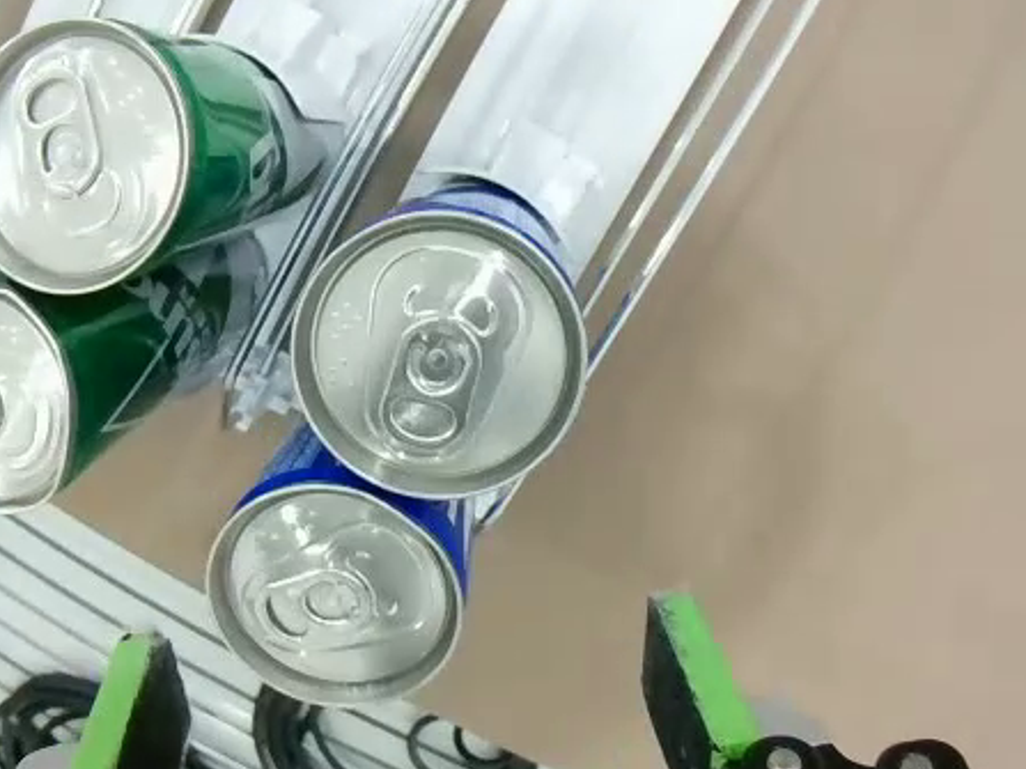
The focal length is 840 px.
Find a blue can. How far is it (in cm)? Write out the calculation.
Position in the image: (333, 579)
Edges: (225, 525), (456, 638)
Size in pixels = sqrt((456 - 225)^2 + (638 - 525)^2) = 257 px
Actual size: about 5.0 cm
Distance = focal length * actual size / size in pixels = 840 * 5.0 / 257 = 16.3 cm
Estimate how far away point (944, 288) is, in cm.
27.2
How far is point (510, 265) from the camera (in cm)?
13.9
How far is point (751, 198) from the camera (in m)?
0.27
